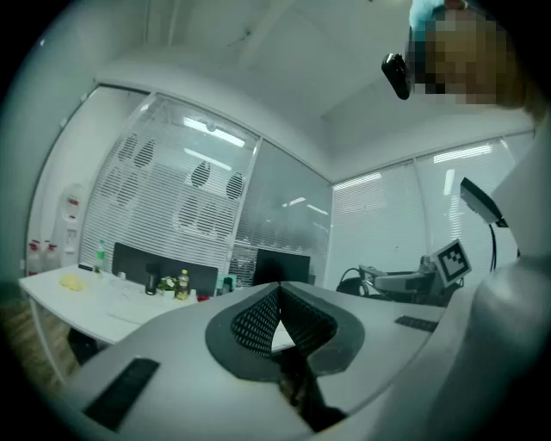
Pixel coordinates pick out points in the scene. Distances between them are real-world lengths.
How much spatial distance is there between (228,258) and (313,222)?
1.07 metres

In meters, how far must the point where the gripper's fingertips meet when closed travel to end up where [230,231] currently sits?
1.02

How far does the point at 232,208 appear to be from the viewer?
1.08 meters

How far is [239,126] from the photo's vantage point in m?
1.13

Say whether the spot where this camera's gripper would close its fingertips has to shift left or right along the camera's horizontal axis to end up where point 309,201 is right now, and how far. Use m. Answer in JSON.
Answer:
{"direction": "right", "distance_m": 0.397}

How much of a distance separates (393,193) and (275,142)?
4.806ft

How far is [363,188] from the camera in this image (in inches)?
58.22

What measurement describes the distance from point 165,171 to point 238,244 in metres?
0.84

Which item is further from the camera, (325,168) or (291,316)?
(325,168)

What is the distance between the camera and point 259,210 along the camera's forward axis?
119.6 centimetres

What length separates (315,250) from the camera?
5.071 ft

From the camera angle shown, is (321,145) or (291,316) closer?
(291,316)

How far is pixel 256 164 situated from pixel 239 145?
9.87 inches

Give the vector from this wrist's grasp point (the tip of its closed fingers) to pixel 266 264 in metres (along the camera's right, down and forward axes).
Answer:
(-0.089, 0.305, 0.885)

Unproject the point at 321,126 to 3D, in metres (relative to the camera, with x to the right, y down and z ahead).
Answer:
(0.796, -1.663, 1.944)

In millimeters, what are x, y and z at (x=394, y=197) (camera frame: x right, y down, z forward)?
(1318, -247, 1145)

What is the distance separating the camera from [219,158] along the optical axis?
3.410ft

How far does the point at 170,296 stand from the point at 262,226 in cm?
90.4

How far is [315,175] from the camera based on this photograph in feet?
5.54

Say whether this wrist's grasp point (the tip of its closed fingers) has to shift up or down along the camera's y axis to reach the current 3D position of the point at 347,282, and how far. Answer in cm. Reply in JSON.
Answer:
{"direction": "down", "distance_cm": 34.5}

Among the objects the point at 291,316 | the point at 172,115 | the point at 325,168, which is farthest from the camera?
the point at 325,168

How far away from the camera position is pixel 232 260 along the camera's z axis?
3.321 ft

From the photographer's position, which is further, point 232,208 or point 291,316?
point 232,208

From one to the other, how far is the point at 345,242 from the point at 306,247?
0.52m

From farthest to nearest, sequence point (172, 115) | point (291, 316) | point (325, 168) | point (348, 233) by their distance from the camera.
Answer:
point (325, 168), point (348, 233), point (172, 115), point (291, 316)

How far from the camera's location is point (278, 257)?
3.501 ft

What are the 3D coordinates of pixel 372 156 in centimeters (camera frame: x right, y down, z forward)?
(130.5, -86.8, 143.4)
